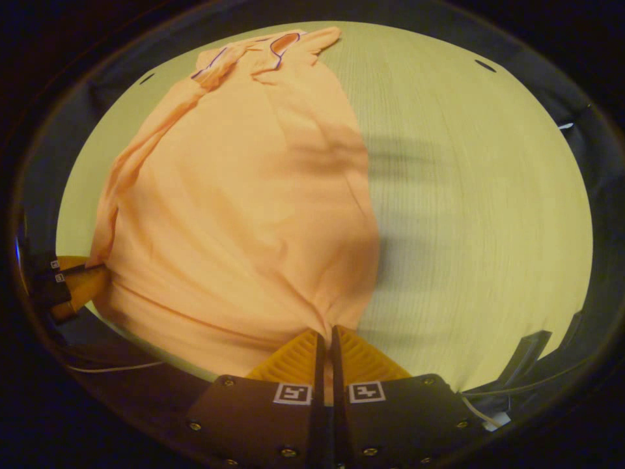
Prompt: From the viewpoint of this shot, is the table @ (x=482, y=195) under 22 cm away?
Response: yes

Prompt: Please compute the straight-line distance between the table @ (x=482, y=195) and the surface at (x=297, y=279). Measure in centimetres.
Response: Somewhere around 16.3 cm.

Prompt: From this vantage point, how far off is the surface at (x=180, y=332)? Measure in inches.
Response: Somewhere near 5.5 in.

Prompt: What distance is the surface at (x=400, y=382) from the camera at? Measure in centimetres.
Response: I'd say 5.9 cm.

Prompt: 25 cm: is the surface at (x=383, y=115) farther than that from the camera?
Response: no

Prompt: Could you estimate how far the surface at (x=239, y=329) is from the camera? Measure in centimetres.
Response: The depth is 13.3 cm.

